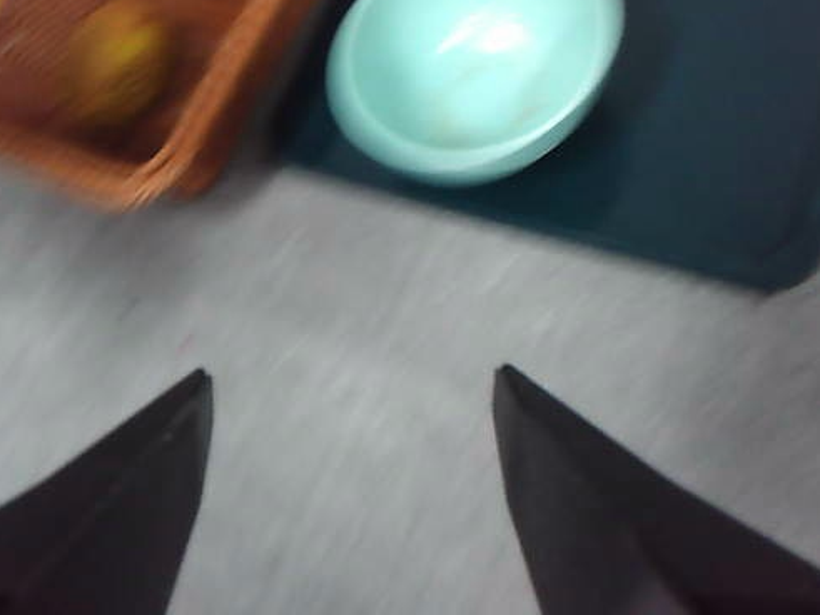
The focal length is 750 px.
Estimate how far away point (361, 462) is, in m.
0.33
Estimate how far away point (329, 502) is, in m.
0.33
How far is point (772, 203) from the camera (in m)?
0.31
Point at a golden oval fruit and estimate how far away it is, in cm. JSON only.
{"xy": [121, 62], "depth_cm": 42.5}
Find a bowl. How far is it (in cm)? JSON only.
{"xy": [476, 45], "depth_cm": 38.1}
